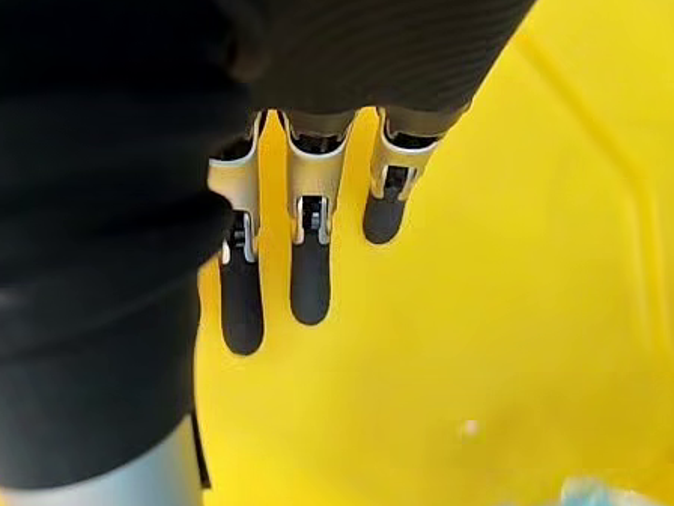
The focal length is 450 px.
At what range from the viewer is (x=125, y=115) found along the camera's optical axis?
0.144 feet

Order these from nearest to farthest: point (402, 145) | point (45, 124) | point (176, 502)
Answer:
point (45, 124) → point (176, 502) → point (402, 145)

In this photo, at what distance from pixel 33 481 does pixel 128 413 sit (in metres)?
0.015

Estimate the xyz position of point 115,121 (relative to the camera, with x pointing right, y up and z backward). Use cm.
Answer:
(-2.2, 1.3, -4.3)

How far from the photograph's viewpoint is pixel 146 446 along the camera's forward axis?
60 mm

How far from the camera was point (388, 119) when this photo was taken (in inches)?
4.49

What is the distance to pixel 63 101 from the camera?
40mm

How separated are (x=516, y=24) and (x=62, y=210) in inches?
2.87

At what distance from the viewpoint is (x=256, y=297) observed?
147 mm

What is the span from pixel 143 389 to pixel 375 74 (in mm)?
61

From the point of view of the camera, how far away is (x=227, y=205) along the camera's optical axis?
6.5cm

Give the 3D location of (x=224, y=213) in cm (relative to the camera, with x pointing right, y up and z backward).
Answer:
(-1.6, 0.6, -6.3)

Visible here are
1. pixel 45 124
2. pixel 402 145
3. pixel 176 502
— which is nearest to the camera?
pixel 45 124

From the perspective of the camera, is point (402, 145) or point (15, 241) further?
point (402, 145)

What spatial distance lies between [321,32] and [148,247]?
0.039 meters

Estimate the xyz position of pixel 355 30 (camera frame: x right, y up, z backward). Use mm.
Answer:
(2, 32, -67)

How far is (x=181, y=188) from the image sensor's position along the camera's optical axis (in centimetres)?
5.4

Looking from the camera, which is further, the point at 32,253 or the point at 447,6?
the point at 447,6

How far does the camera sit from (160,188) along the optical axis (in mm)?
51

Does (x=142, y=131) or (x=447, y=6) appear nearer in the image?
(x=142, y=131)

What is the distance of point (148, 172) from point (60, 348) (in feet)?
0.076

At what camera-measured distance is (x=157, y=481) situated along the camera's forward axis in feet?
0.204
